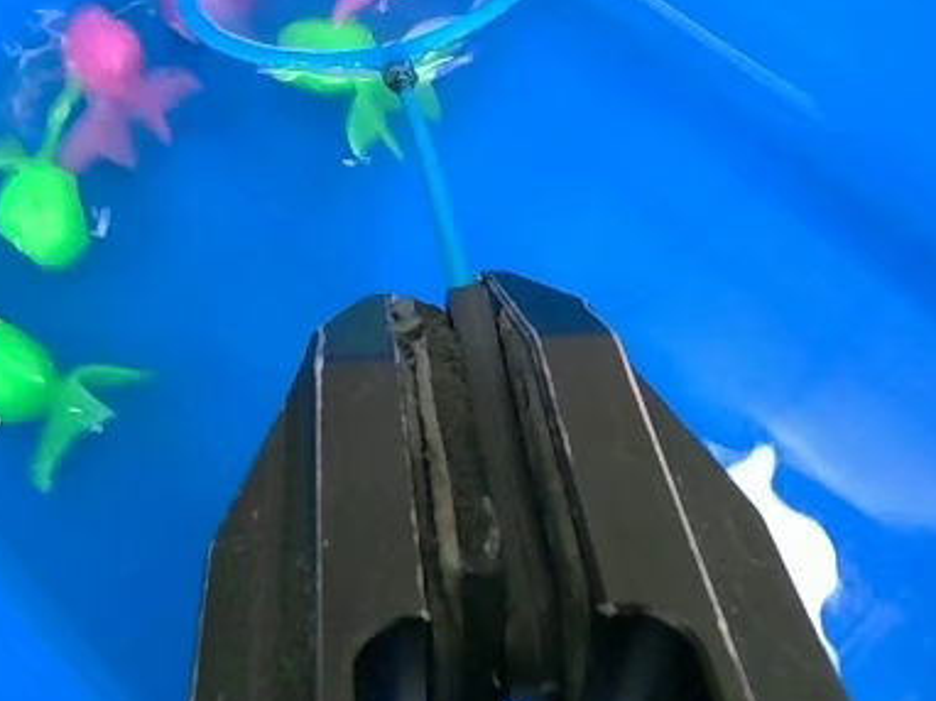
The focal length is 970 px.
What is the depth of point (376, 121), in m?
0.200
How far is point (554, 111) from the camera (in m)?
0.204
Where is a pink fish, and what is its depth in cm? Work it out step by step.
Position in the image: (126, 94)
Endpoints: (127, 169), (130, 29)
Apparent span = √((130 − 127)² + (169 − 29)²) = 140 px
Real span ≈ 3.1 cm
Distance = focal length × real span ÷ apparent span = 970 × 3.1 ÷ 140 = 21.5 cm
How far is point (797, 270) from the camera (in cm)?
18.3
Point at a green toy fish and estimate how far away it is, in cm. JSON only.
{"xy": [40, 216], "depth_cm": 19.8}
